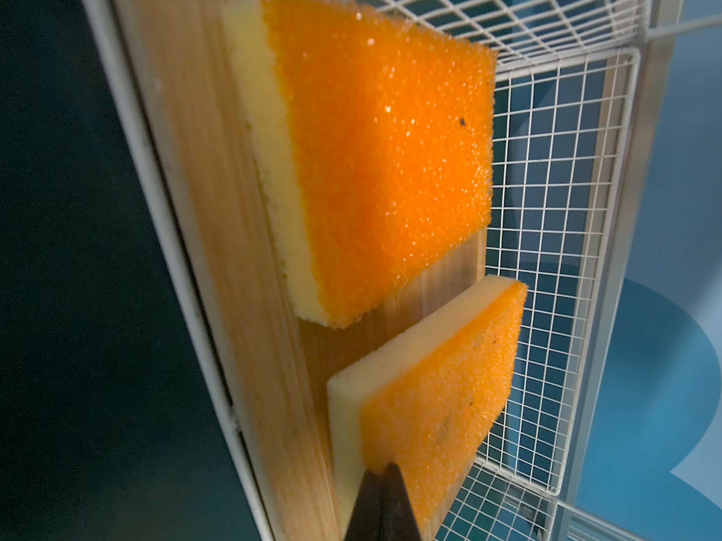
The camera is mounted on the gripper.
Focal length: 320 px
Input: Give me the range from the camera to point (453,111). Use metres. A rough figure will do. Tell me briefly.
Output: 0.11 metres, roughly.
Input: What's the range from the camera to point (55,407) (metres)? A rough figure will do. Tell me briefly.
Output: Looks like 0.07 metres.
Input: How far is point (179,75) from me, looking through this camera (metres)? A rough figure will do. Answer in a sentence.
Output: I'd estimate 0.06 metres.
